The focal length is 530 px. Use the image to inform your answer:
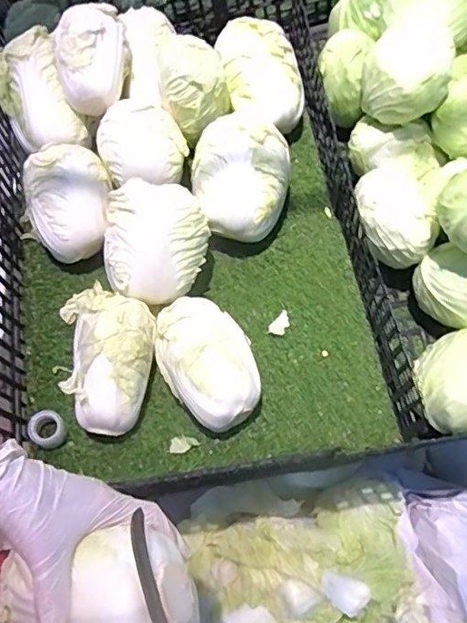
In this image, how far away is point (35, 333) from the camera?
0.731 meters

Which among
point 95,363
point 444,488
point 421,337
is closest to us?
point 95,363

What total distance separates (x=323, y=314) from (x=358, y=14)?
47.0cm

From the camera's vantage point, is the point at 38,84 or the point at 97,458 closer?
the point at 97,458

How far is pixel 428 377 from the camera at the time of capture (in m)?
0.611

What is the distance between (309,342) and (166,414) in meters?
0.216

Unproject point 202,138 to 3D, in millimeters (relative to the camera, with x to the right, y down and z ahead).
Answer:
(-44, -247, 750)

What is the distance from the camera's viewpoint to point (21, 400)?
69.6 cm

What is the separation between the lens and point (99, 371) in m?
0.638

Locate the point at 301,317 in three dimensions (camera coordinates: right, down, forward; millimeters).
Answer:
(95, 9, 743)

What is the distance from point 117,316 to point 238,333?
151 mm

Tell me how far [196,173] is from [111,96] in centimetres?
16.7

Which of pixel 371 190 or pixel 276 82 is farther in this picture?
pixel 276 82

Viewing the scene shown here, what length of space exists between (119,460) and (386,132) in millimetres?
565

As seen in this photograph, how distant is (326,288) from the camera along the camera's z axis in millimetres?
762

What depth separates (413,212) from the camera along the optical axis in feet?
2.191

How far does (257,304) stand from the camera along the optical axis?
0.758 metres

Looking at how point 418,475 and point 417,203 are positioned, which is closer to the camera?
point 417,203

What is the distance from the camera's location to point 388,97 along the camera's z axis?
681 mm

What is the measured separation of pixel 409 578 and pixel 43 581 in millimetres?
638

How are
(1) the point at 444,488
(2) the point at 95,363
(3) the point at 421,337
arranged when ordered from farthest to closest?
(1) the point at 444,488 → (3) the point at 421,337 → (2) the point at 95,363

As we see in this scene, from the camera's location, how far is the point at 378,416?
68.8 cm

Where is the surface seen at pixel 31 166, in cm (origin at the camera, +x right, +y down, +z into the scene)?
(-27.3, -19.6, 71.0)
